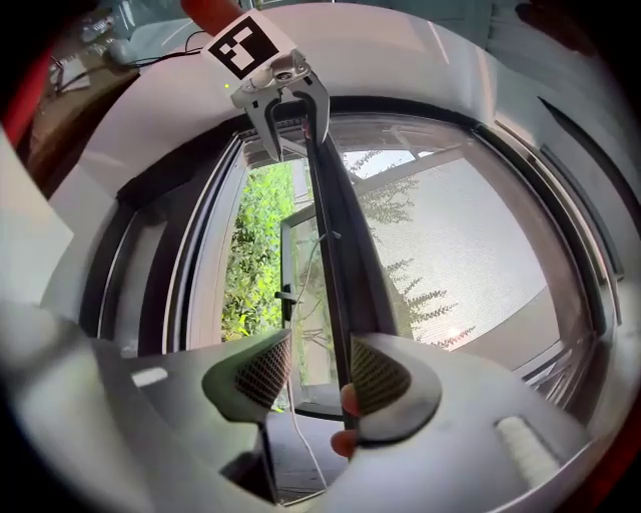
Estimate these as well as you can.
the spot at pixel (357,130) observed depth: 13.1 inches
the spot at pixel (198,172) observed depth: 9.9 inches
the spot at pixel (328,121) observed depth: 6.8 inches
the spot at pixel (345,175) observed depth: 6.1 inches
